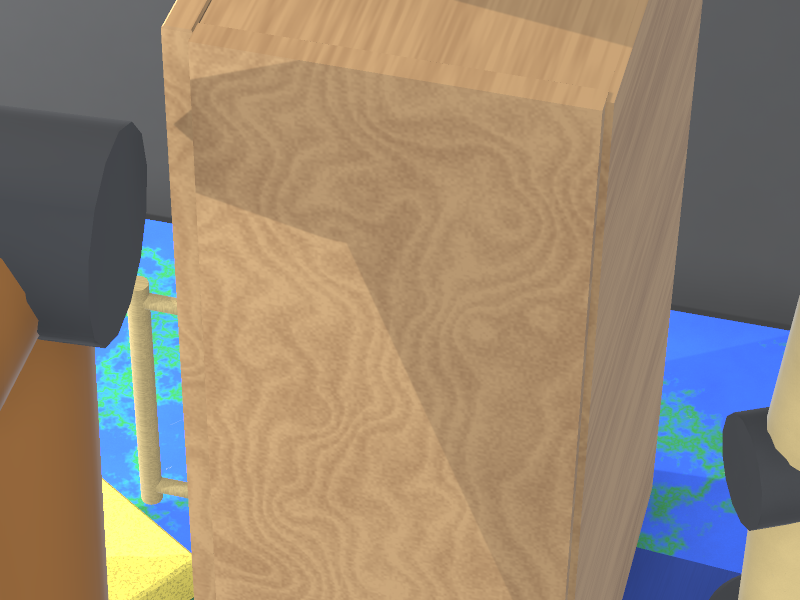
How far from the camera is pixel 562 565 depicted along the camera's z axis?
1.283 metres

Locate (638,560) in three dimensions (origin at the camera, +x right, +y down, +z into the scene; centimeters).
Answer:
(13.9, 15.1, 159.1)

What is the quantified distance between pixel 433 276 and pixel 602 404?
13.1 cm

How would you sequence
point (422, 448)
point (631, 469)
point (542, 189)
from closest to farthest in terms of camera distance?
point (542, 189)
point (422, 448)
point (631, 469)

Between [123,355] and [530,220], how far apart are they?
2.021 ft

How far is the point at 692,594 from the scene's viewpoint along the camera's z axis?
1.572 meters

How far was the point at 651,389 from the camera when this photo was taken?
151.0 cm

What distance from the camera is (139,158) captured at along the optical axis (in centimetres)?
115.6

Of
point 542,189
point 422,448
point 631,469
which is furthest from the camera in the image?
point 631,469

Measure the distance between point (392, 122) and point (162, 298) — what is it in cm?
20.1

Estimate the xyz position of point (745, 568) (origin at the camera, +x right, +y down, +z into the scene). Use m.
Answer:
(0.186, 0.145, 1.477)

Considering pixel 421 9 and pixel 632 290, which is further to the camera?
pixel 632 290

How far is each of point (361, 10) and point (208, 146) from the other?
0.088 m

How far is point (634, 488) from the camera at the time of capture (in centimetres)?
151.7

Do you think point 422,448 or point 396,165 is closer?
point 396,165

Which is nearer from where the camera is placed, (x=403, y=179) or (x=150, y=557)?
(x=403, y=179)

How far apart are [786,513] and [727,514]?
21.6 cm

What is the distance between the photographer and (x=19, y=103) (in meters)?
1.805

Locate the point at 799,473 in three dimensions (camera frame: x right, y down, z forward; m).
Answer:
(0.204, 0.088, 1.397)

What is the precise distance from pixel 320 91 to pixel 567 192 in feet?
0.362

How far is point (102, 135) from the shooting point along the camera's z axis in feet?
3.646

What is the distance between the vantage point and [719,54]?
164.0 cm

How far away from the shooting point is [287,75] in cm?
113.2
